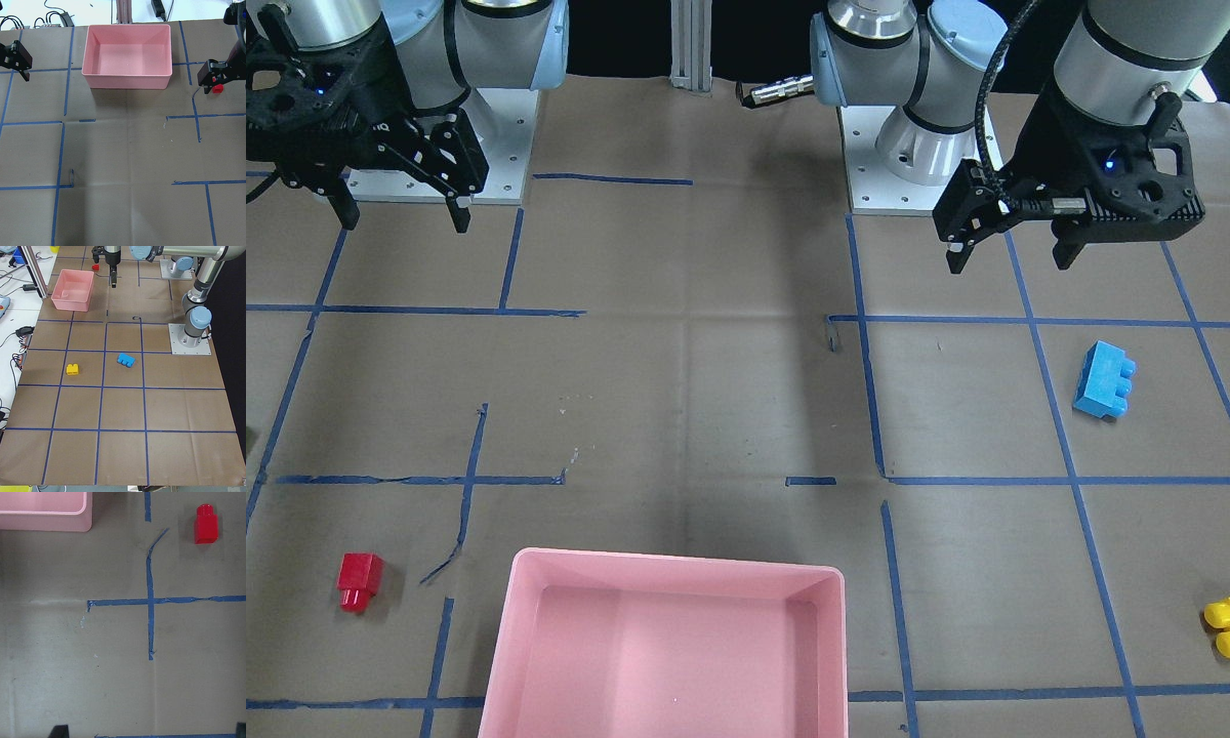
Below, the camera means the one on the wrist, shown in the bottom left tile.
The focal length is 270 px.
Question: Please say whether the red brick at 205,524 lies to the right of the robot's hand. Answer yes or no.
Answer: yes

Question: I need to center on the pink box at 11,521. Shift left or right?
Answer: left

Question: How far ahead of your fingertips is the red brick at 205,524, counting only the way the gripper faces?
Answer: 29.2 cm

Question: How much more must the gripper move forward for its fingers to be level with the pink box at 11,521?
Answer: 26.8 cm

